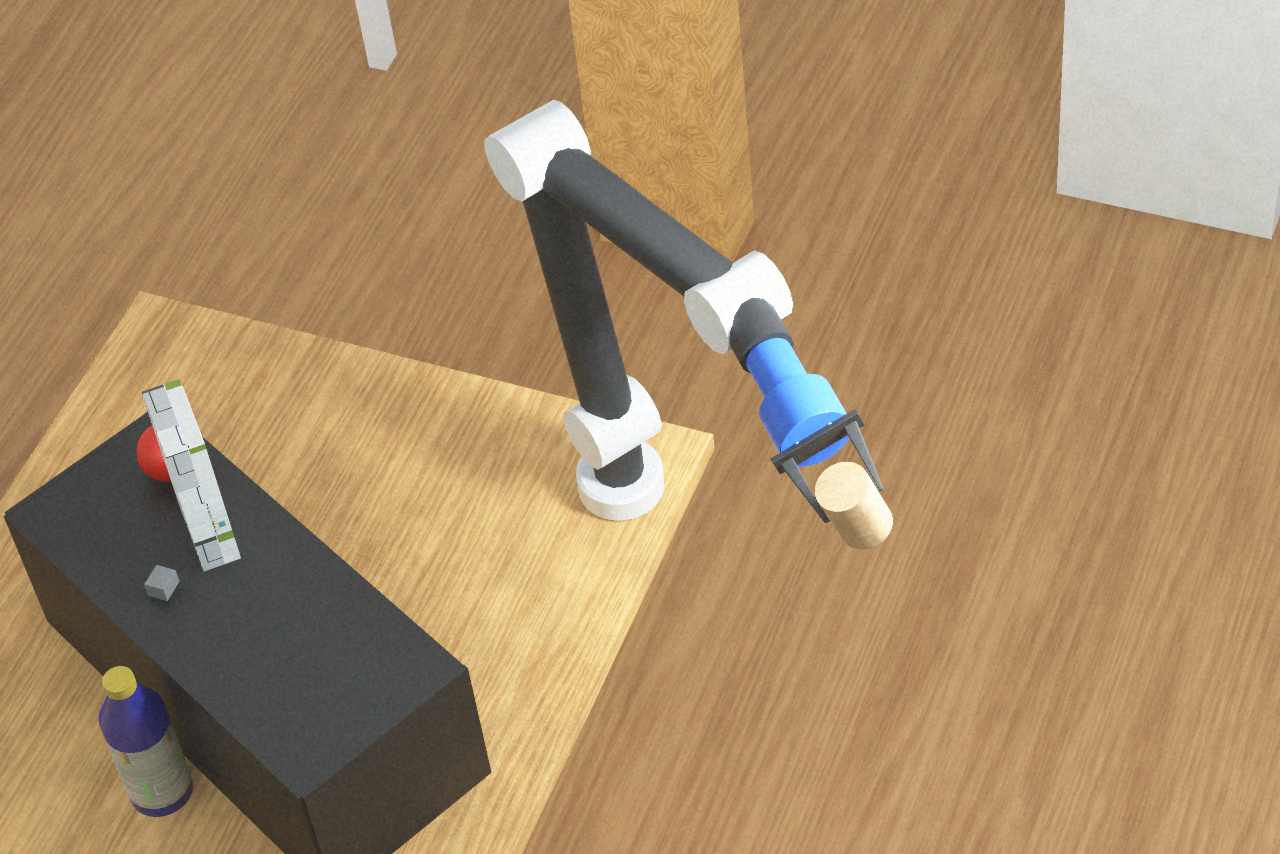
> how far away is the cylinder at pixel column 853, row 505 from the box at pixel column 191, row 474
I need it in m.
Approximately 0.64 m.
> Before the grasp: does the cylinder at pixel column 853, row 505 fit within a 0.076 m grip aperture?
Yes.
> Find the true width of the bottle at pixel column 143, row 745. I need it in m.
Approximately 0.06 m.
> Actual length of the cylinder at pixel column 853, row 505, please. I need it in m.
Approximately 0.08 m.
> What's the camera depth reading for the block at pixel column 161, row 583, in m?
Approximately 2.70 m.
